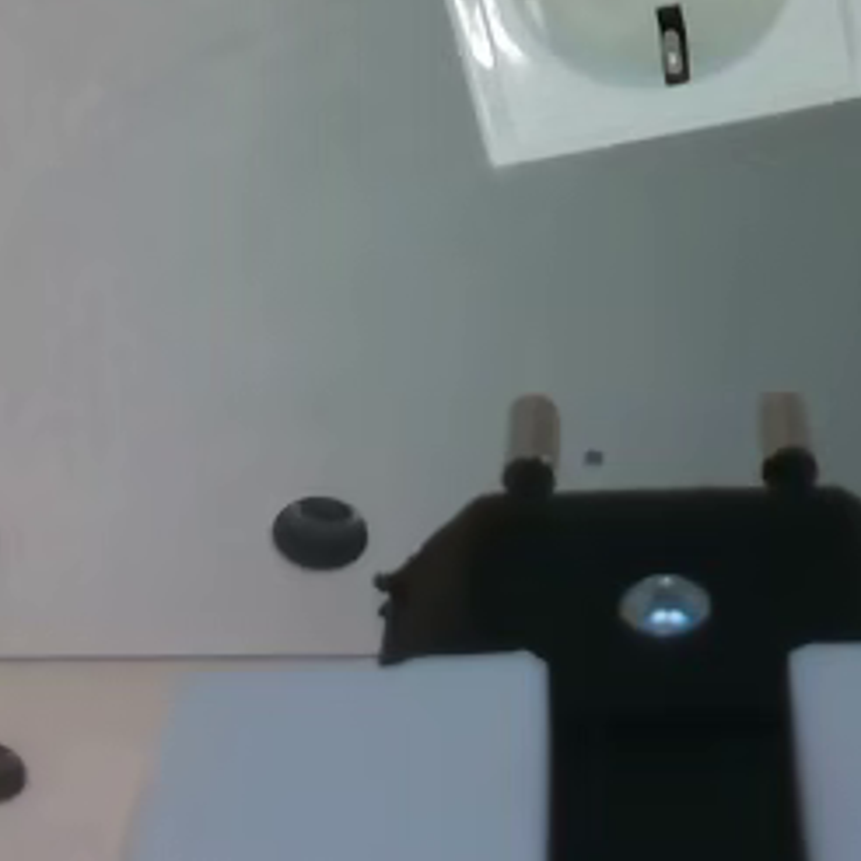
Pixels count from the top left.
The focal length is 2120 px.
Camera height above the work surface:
322 millimetres
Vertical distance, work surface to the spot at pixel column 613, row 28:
38 millimetres
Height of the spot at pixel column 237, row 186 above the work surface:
0 millimetres
